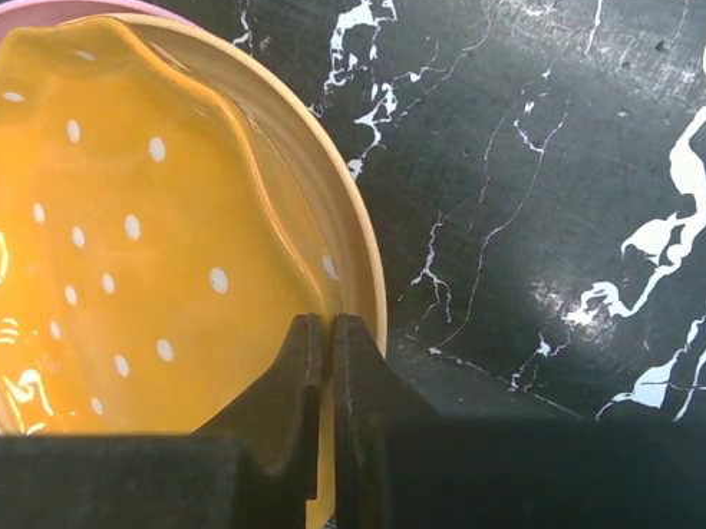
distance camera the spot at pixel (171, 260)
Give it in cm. 19.6cm
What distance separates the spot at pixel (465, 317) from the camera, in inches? 10.1in
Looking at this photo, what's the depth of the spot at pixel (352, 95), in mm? 241mm
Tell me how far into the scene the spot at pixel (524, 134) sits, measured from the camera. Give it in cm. 23.6cm
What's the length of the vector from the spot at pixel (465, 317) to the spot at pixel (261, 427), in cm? 18.6cm
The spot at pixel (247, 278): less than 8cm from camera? nope
